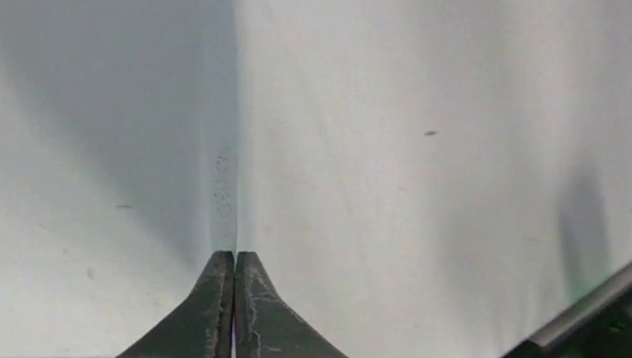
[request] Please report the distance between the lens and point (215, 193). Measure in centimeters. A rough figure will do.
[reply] 30 cm
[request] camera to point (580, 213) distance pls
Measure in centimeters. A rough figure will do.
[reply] 47 cm
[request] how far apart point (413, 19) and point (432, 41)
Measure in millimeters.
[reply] 20 mm
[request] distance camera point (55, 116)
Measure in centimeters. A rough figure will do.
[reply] 25 cm
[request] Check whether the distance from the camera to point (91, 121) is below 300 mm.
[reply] yes
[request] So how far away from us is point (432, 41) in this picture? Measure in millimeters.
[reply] 364 mm
